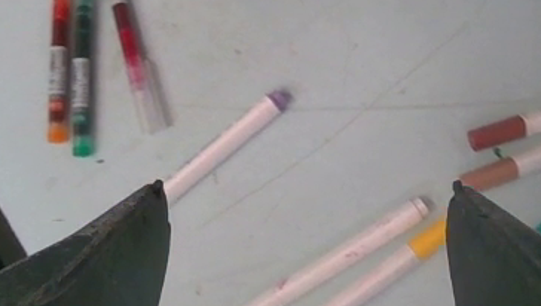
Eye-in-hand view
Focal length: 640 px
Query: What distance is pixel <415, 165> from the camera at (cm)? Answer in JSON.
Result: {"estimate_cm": 35.3}
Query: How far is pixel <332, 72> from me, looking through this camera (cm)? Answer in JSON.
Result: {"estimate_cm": 37.0}
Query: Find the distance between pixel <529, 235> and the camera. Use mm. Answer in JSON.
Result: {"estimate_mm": 110}
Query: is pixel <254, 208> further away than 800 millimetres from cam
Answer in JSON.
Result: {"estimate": false}
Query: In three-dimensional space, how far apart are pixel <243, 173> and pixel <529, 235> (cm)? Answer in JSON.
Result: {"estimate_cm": 26.5}
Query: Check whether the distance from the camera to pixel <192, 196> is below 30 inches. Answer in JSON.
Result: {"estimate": true}
